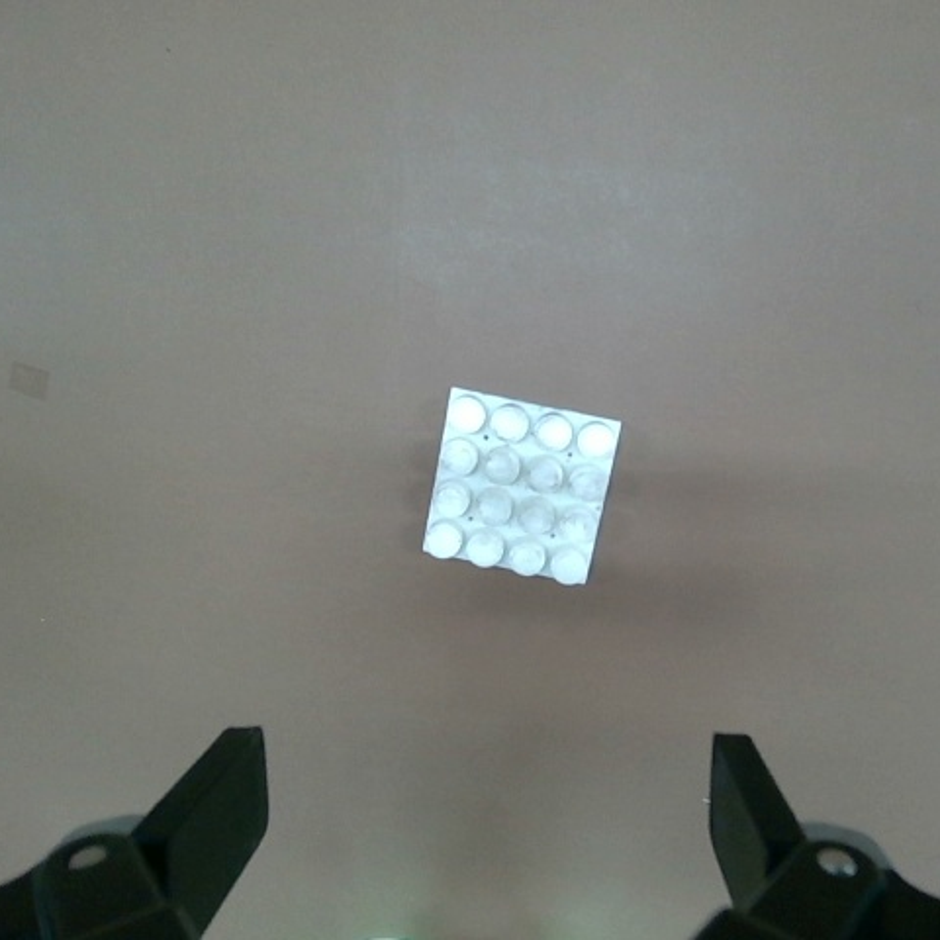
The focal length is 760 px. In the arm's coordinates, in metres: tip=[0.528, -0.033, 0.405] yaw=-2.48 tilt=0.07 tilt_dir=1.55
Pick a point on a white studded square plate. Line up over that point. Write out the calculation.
White studded square plate: pixel (521, 488)
Where the gripper would land: (549, 461)
Gap right in the picture ≈ -0.021 m
Gap up in the picture ≈ -0.020 m
Picture right, in the arm's axes = (cos(yaw), sin(yaw)) = (cos(-2.48), sin(-2.48)) = (-0.789, -0.614)
Picture up, in the arm's axes = (-sin(yaw), cos(yaw)) = (0.614, -0.789)
Move = gap right * picture right + gap up * picture up = -0.021 * (-0.789, -0.614) + (-0.020) * (0.614, -0.789) = (0.004, 0.029) m
Goal = tip + move = (0.528, -0.033) + (0.004, 0.029) = (0.532, -0.004) m
Distance to move = sqrt(0.004^2 + 0.029^2) = 0.029 m
Lined up already (within 0.02 m)? 0.029 >= 0.02, so no
